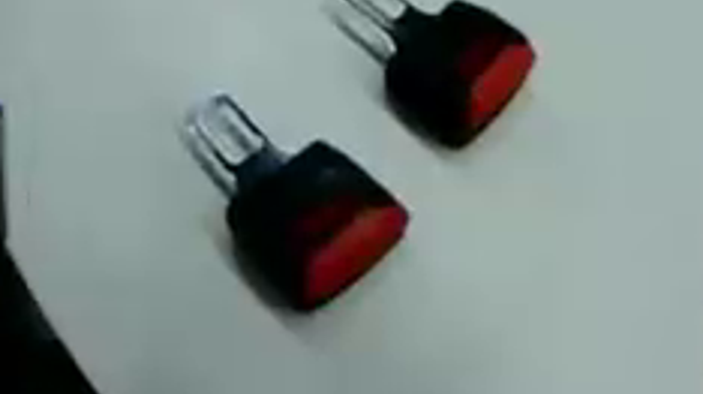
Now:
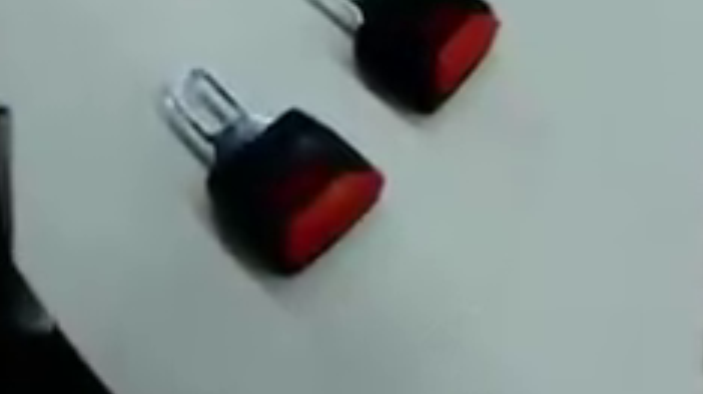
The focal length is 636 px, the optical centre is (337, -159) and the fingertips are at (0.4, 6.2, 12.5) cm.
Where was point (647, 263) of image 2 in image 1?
[668, 296]
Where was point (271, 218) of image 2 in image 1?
[292, 252]
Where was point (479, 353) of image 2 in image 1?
[499, 390]
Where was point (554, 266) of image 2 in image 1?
[580, 302]
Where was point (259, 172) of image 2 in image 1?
[281, 204]
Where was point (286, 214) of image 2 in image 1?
[308, 248]
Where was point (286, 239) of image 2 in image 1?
[307, 274]
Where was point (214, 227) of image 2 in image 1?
[234, 259]
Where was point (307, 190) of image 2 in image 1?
[330, 225]
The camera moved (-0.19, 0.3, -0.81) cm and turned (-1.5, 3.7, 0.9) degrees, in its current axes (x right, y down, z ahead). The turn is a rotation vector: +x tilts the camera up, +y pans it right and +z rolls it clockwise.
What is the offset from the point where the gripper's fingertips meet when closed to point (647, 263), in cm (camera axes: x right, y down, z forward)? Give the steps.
Same point in image 1: (668, 296)
Lens distortion: too large to triangulate
Depth ≈ 19.3 cm
Right of the camera ≈ 12.6 cm
Down from the camera ≈ 17.1 cm
Offset = (right, down, depth) − fingertips = (12.6, 17.1, 19.3) − (0.4, 6.2, 12.5) = (12.2, 10.9, 6.8) cm
Would closing now pinch that exact spot? no
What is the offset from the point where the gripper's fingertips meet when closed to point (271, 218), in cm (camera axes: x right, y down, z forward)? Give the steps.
Same point in image 1: (292, 252)
Lens distortion: too large to triangulate
Depth ≈ 18.0 cm
Right of the camera ≈ -2.1 cm
Down from the camera ≈ 12.2 cm
Offset = (right, down, depth) − fingertips = (-2.1, 12.2, 18.0) − (0.4, 6.2, 12.5) = (-2.5, 6.0, 5.5) cm
Would closing now pinch that exact spot? no
